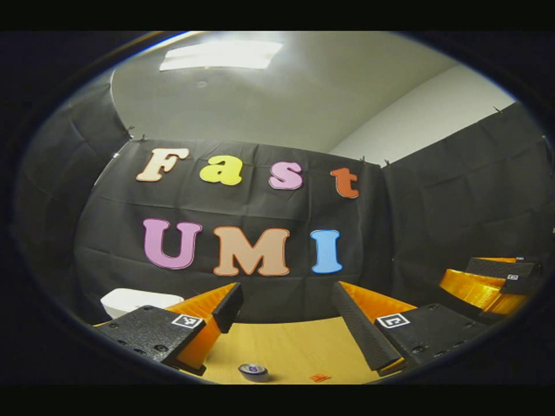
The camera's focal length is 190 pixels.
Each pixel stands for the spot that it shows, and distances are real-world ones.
Q1. Measure pixel 203,176 to pixel 285,189, straight line.
A1. From pixel 203,176 to pixel 285,189 it is 0.451 m.

Q2. is pixel 374,306 further away than 0.05 m from cam
Yes or no?
A2. Yes.

Q3. What distance is pixel 203,176 from the camera at?
A3. The estimated depth of pixel 203,176 from the camera is 0.898 m.

